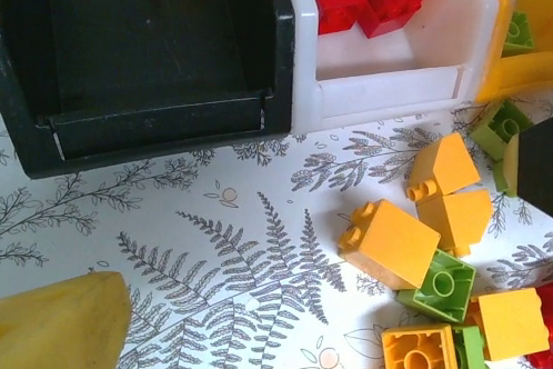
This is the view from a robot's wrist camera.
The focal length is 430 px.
**Which lies at a greater distance from the gripper's fingertips, the green brick located at (x=443, y=296) or the black bin located at (x=112, y=69)?**
The black bin.

**In this view, are the fingertips located to the right of the white bin located at (x=431, y=47)?**
Nope.

**Compared to the yellow brick located at (x=386, y=243), does the black bin located at (x=112, y=69) lie to the left or the right in this wrist-camera image?**
Left.

